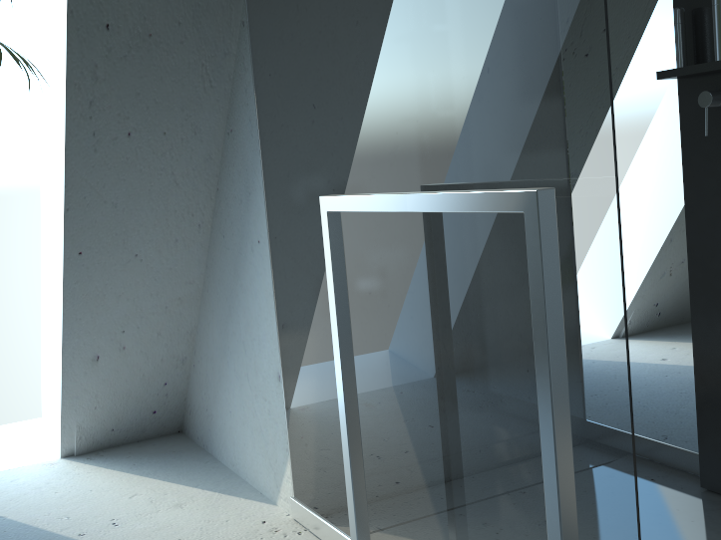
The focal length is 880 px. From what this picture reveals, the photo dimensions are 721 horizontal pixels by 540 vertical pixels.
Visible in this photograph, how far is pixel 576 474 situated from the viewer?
133 cm

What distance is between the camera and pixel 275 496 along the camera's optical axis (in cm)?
246

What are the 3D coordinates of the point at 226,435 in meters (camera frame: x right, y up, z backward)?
(-0.42, -0.52, -2.78)

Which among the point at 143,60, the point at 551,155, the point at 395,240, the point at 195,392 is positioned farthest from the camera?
the point at 195,392

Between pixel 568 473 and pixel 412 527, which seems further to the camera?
pixel 412 527

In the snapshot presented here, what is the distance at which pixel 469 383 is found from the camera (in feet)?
5.08

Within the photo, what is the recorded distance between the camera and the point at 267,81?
7.01ft

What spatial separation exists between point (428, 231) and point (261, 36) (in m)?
0.82

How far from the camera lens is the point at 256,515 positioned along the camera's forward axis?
240 cm

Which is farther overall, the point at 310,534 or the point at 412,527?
the point at 310,534

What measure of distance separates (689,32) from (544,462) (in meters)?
1.42

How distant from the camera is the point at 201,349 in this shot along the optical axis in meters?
2.89

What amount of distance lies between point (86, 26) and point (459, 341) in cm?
119

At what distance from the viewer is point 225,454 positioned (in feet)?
9.22

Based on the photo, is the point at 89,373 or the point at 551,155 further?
the point at 89,373

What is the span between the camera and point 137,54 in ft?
7.11

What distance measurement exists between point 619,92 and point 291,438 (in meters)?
1.32

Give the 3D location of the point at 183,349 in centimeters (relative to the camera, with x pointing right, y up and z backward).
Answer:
(-59, -27, -295)

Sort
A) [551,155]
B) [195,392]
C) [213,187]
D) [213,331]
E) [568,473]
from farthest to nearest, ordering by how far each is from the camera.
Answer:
[195,392] → [213,331] → [213,187] → [551,155] → [568,473]

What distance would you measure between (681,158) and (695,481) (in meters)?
0.86

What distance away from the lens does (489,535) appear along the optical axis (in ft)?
5.11

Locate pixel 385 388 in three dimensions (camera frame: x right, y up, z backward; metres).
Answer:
(0.05, -0.24, -1.82)

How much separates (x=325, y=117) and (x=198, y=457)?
4.85 feet
